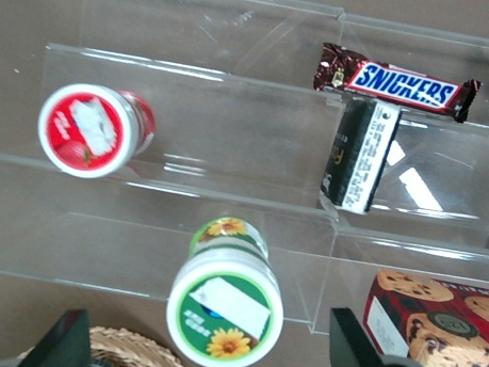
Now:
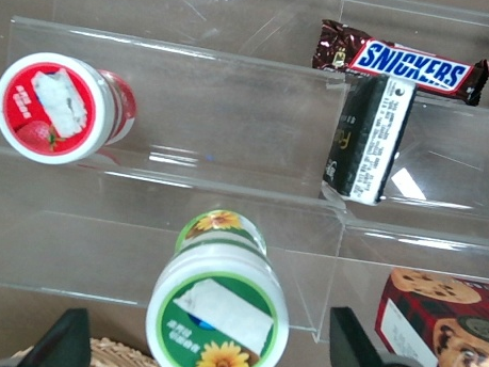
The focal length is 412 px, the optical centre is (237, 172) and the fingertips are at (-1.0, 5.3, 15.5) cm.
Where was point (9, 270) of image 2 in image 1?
[46, 266]
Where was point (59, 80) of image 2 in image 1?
[93, 107]
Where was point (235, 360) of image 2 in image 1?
[239, 343]
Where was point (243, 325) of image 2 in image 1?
[246, 316]
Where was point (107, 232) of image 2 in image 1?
[130, 234]
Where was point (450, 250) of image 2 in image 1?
[432, 254]
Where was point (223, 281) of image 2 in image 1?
[230, 280]
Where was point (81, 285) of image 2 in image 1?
[108, 280]
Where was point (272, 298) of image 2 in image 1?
[269, 294]
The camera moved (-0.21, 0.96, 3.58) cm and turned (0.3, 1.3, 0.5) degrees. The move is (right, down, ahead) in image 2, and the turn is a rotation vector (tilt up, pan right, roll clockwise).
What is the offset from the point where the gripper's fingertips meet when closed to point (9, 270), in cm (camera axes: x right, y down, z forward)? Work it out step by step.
Match in image 1: (46, 266)
Lens distortion: small
Corrected for the turn = (46, 266) rotated by (-0.3, -1.3, -0.5) degrees = (35, 271)
Disparity in x = 35 - 9 = 26 px
Pixels from centre = 35 - 237 = -202 px
Depth = (focal length * move right - pixels from centre * move ahead) / disparity = (412 * (-0.21) - (-202) * 3.58) / 26 = (-86.52 - (-723.16)) / 26 = 636.64 / 26 = 24.5 cm
Right of the camera: about -13.7 cm
Down from the camera: about 5.9 cm
From the fingertips = (right, down, depth) - fingertips = (-13.7, 5.9, 24.5) - (-1.0, 5.3, 15.5) = (-12.7, 0.6, 9.0) cm
Between the fingers? no
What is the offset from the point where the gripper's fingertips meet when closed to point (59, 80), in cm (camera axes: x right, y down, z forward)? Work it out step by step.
Match in image 1: (93, 107)
Lens distortion: small
Corrected for the turn = (93, 107) rotated by (-0.3, -1.3, -0.5) degrees = (82, 110)
Disparity in y = 110 - 80 = 30 px
Pixels from centre = 110 - 172 = -62 px
Depth = (focal length * move down - pixels from centre * move ahead) / disparity = (412 * 0.96 - (-62) * 3.58) / 30 = (395.52 - (-221.96)) / 30 = 617.48 / 30 = 20.6 cm
Right of the camera = (x - centre x) * depth / focal length = (59 - 237) * 20.6 / 412 = -8.9 cm
Down from the camera = (y - centre y) * depth / focal length = (80 - 172) * 20.6 / 412 = -4.6 cm
From the fingertips = (right, down, depth) - fingertips = (-8.9, -4.6, 20.6) - (-1.0, 5.3, 15.5) = (-7.9, -9.9, 5.1) cm
Between the fingers? no
